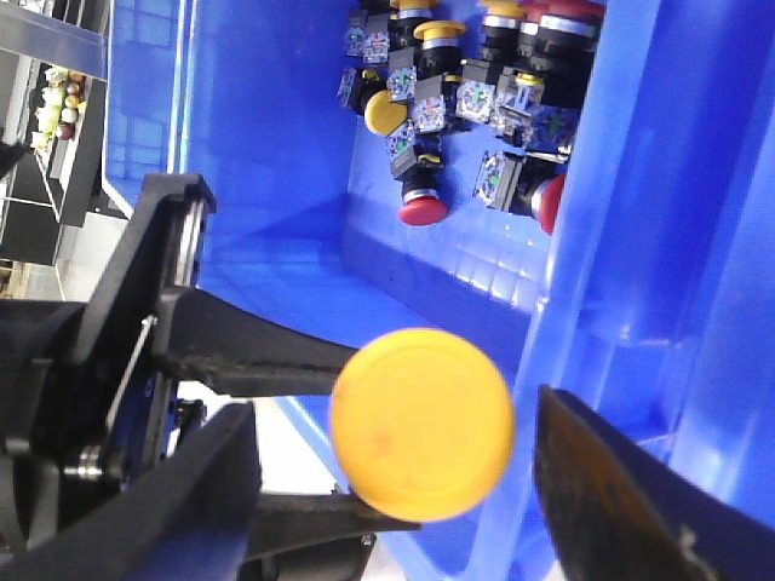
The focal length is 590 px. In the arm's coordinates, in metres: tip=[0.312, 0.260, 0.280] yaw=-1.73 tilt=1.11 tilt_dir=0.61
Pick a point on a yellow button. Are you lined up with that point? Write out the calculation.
Yellow button: at (420, 402)
Going straight down, the gripper lands at: (395, 439)
Gap right in the image ≈ 0.005 m
Gap up in the image ≈ 0.006 m
Image right, in the arm's axes = (cos(yaw), sin(yaw)) = (cos(-1.73), sin(-1.73)) = (-0.159, -0.987)
Image up, in the arm's axes = (-sin(yaw), cos(yaw)) = (0.987, -0.159)
Move = gap right · image right + gap up · image up = 0.005 · (-0.159, -0.987) + 0.006 · (0.987, -0.159) = (0.005, -0.006) m
Goal = tip + move = (0.312, 0.260) + (0.005, -0.006) = (0.317, 0.254) m
Distance to move = √(0.005² + (-0.006)²) = 0.008 m
Lined up (within 0.02 m)? 0.008 < 0.02, so yes
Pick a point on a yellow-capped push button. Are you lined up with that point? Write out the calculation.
Yellow-capped push button: at (383, 114)
Going straight down, the gripper lands at: (395, 439)
Gap right in the image ≈ -0.223 m
Gap up in the image ≈ 0.266 m
Image right, in the arm's axes = (cos(yaw), sin(yaw)) = (cos(-1.73), sin(-1.73)) = (-0.159, -0.987)
Image up, in the arm's axes = (-sin(yaw), cos(yaw)) = (0.987, -0.159)
Move = gap right · image right + gap up · image up = -0.223 · (-0.159, -0.987) + 0.266 · (0.987, -0.159) = (0.298, 0.178) m
Goal = tip + move = (0.312, 0.260) + (0.298, 0.178) = (0.610, 0.438) m
Distance to move = √(0.298² + 0.178²) = 0.347 m
Lined up (within 0.02 m)? 0.347 ≥ 0.02, so no
